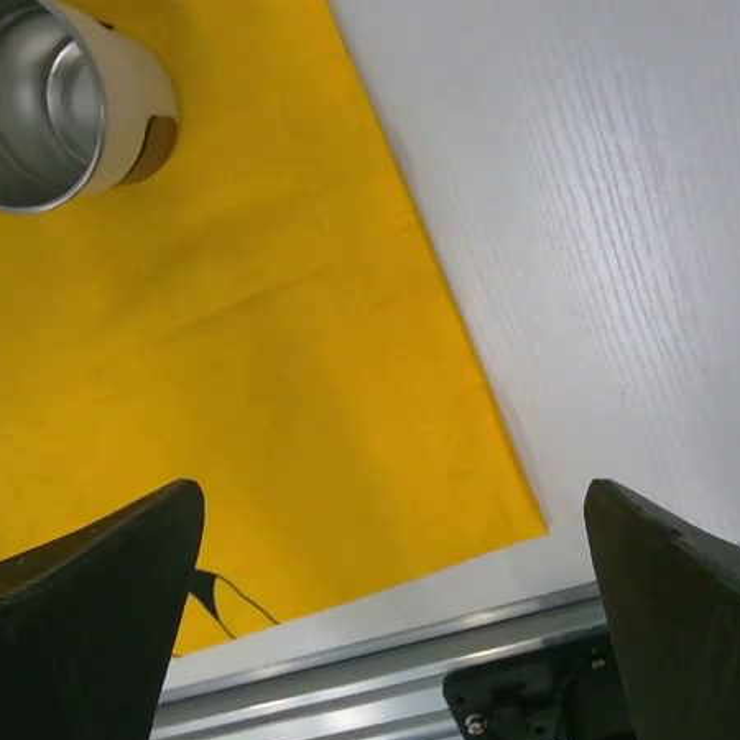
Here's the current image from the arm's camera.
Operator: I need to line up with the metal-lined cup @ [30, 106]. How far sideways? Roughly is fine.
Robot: left: 6 in
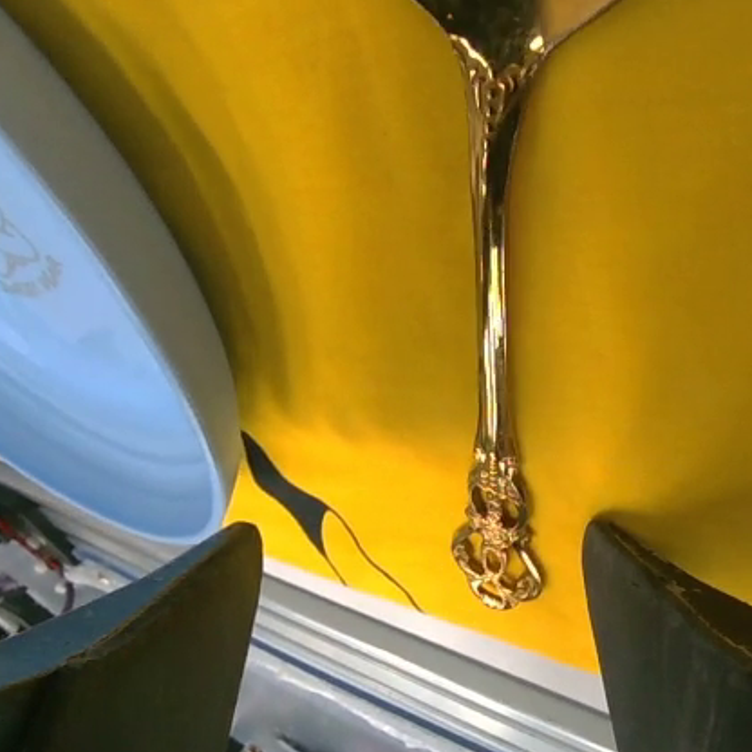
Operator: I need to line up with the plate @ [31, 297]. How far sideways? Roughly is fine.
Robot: left: 4 in
